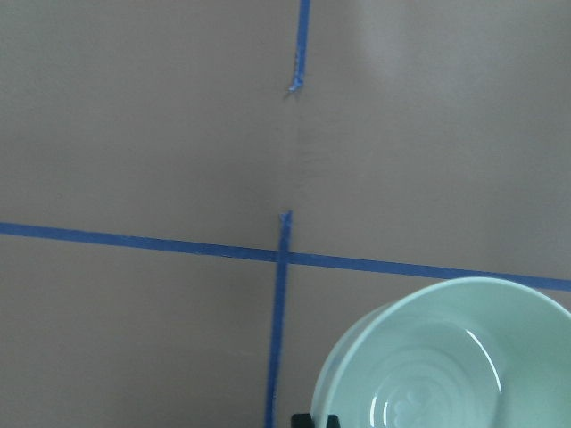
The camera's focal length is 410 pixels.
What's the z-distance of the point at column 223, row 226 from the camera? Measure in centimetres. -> 35.8 centimetres
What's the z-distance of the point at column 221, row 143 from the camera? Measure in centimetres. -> 37.2 centimetres
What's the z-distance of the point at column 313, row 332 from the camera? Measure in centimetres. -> 34.4 centimetres
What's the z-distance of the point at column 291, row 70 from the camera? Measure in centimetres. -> 38.9 centimetres
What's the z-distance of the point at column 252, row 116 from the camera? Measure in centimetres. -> 37.8 centimetres
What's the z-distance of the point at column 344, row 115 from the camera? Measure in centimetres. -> 38.1 centimetres
